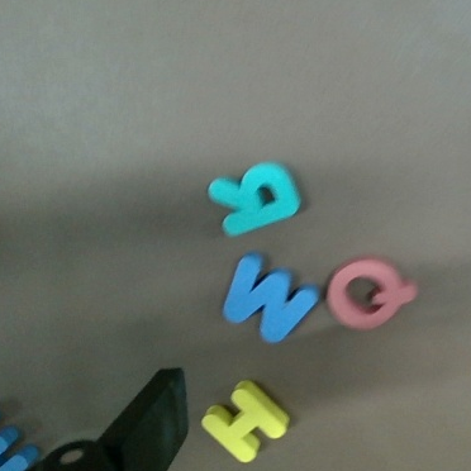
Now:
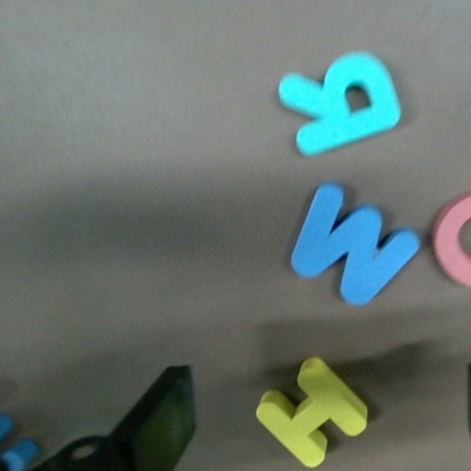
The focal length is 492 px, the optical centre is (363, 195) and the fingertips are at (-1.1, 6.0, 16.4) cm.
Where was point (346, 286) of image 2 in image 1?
[265, 329]
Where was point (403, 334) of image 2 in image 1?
[310, 363]
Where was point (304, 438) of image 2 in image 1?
[239, 441]
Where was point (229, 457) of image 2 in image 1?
[184, 456]
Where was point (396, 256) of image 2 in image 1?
[300, 306]
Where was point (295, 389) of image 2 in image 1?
[231, 404]
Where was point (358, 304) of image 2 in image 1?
[275, 341]
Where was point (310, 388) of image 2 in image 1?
[242, 403]
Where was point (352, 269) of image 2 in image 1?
[268, 316]
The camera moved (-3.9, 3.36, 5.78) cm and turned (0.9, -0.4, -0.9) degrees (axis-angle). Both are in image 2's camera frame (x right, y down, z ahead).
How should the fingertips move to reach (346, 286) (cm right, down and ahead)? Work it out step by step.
Same point in image 1: (265, 329)
Lens distortion: small
Without the rotation = (265, 329) rotated by (-0.9, 0.4, 0.9) degrees = (266, 336)
Shift in x = 266 - 346 = -80 px
Pixels from centre = 266 - 363 = -97 px
Depth = (focal length * move right - pixels from centre * move ahead) / shift = (492 * (-3.9) - (-97) * 5.78) / (-80) = (-1918.8 - (-560.66)) / (-80) = -1358.14 / (-80) = 17.0 cm
Right of the camera = (x - centre x) * depth / focal length = (346 - 363) * 17.0 / 492 = -0.6 cm
Down from the camera = (y - centre y) * depth / focal length = (286 - 195) * 17.0 / 492 = 3.1 cm
From the fingertips = (right, down, depth) - fingertips = (-0.6, 3.1, 17.0) - (-1.1, 6.0, 16.4) = (0.5, -2.9, 0.6) cm
Between the fingers? no
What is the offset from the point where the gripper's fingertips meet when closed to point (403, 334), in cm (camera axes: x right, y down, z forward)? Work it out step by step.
Same point in image 1: (310, 363)
Lens distortion: small
Without the rotation = (310, 363) rotated by (-0.9, 0.4, 0.9) degrees = (310, 371)
Shift in x = 310 - 403 = -93 px
Pixels from centre = 310 - 363 = -53 px
Depth = (focal length * move right - pixels from centre * move ahead) / shift = (492 * (-3.9) - (-53) * 5.78) / (-93) = (-1918.8 - (-306.34)) / (-93) = -1612.46 / (-93) = 17.3 cm
Right of the camera = (x - centre x) * depth / focal length = (403 - 363) * 17.3 / 492 = 1.4 cm
Down from the camera = (y - centre y) * depth / focal length = (334 - 195) * 17.3 / 492 = 4.9 cm
From the fingertips = (right, down, depth) - fingertips = (1.4, 4.9, 17.3) - (-1.1, 6.0, 16.4) = (2.5, -1.1, 0.9) cm
Between the fingers? maybe
